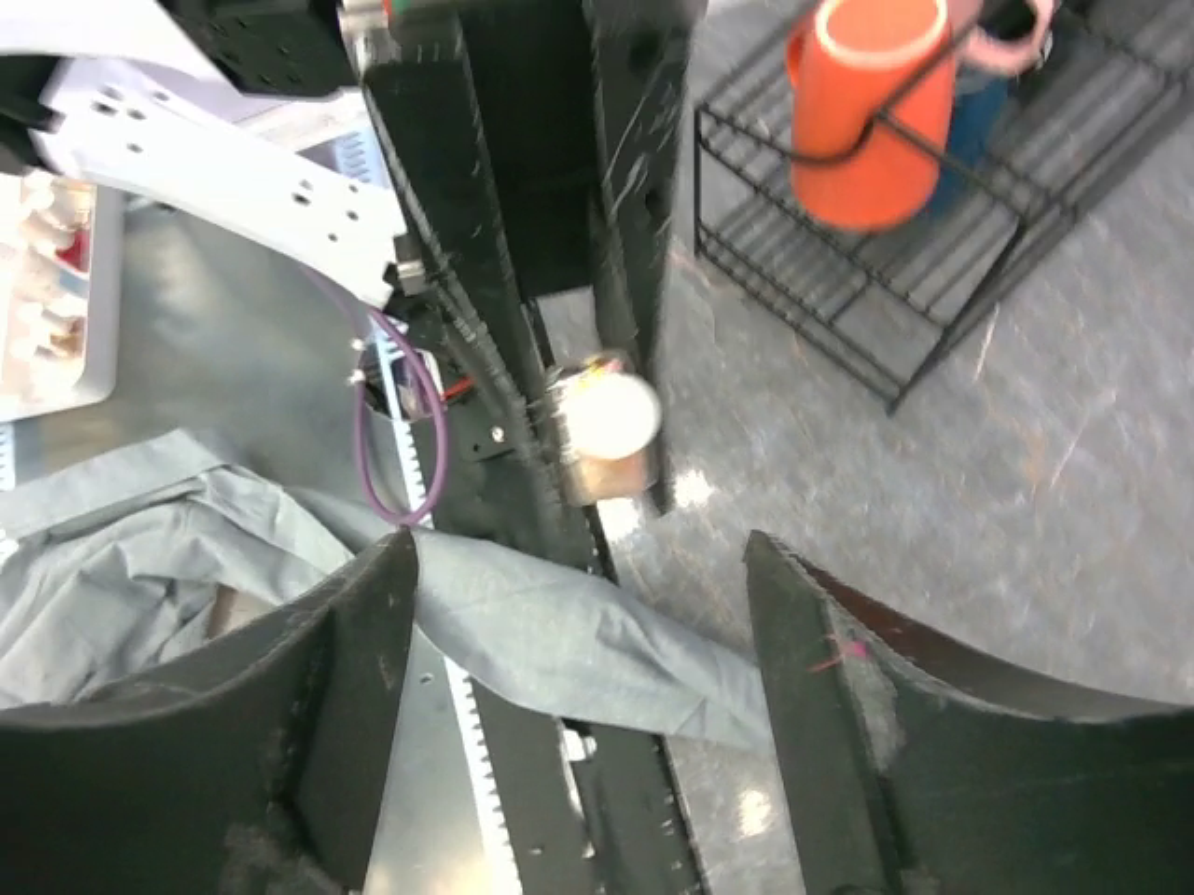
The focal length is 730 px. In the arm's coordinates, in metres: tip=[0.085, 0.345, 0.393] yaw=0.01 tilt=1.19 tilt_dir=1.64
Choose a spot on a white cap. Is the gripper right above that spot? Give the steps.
White cap: at (610, 411)
Spot straight below the gripper: (669, 646)
Error right in the picture ≈ 0.008 m, ignoring height (the point only appears left of the landing spot because of the viewpoint)
Error up in the picture ≈ 0.024 m
Picture right, in the arm's axes = (cos(yaw), sin(yaw)) = (cos(0.01), sin(0.01)) = (1.000, 0.010)
Picture up, in the arm's axes = (-sin(yaw), cos(yaw)) = (-0.010, 1.000)
Move = error right × picture right + error up × picture up = 0.008 × (1.000, 0.010) + 0.024 × (-0.010, 1.000) = (0.008, 0.024) m
New position = tip + move = (0.085, 0.345) + (0.008, 0.024) = (0.093, 0.369) m
Distance to move = √(0.008² + 0.024²) = 0.025 m
Lined up (within 0.02 m)? 0.025 ≥ 0.02, so no
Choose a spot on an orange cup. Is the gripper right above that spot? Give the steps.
Orange cup: at (860, 47)
Spot straight below the gripper: (669, 646)
Error right in the picture ≈ 0.110 m
Error up in the picture ≈ 0.252 m
Picture right, in the arm's axes = (cos(yaw), sin(yaw)) = (cos(0.01), sin(0.01)) = (1.000, 0.010)
Picture up, in the arm's axes = (-sin(yaw), cos(yaw)) = (-0.010, 1.000)
Move = error right × picture right + error up × picture up = 0.110 × (1.000, 0.010) + 0.252 × (-0.010, 1.000) = (0.107, 0.253) m
New position = tip + move = (0.085, 0.345) + (0.107, 0.253) = (0.192, 0.598) m
Distance to move = √(0.107² + 0.253²) = 0.275 m
Lined up (within 0.02 m)? 0.275 ≥ 0.02, so no
